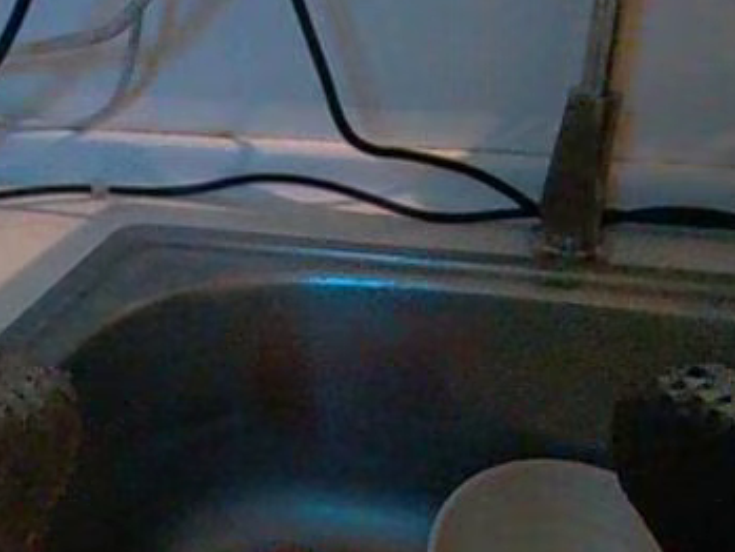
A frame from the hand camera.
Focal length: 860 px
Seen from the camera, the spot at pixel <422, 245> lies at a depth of 49.4 centimetres.
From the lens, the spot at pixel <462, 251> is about 48.6 centimetres away.
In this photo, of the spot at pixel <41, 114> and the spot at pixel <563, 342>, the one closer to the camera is the spot at pixel <563, 342>.
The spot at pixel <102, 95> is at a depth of 54.5 centimetres.
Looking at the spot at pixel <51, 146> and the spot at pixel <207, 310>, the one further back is the spot at pixel <51, 146>.
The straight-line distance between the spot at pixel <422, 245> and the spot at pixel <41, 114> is 27.4 centimetres.
